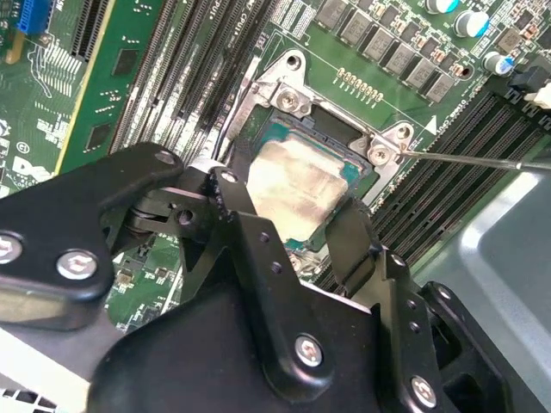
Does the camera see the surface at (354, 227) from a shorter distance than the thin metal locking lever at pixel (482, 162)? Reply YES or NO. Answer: NO
